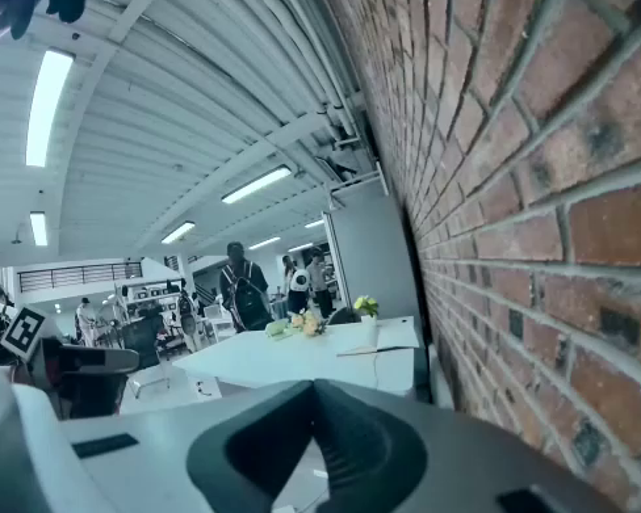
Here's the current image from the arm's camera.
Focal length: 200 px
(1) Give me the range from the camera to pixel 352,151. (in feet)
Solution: Maybe 8.4 feet.
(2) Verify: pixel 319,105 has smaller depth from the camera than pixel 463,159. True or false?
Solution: False.
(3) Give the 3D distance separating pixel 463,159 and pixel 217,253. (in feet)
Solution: Approximately 16.5 feet.
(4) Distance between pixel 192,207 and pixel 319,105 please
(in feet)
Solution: 10.1 feet
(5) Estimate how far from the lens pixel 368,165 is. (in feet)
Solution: It's about 9.6 feet away.
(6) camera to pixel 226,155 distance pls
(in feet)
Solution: 8.2 feet from the camera.
